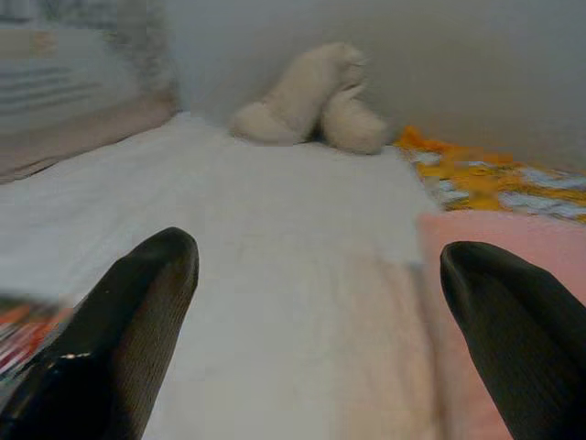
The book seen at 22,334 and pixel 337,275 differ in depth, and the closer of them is the book seen at 22,334.
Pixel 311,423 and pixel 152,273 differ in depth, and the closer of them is pixel 152,273.
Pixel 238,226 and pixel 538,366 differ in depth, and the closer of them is pixel 538,366.
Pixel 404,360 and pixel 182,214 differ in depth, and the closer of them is pixel 404,360.
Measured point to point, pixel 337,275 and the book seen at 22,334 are 13.8 inches apart.
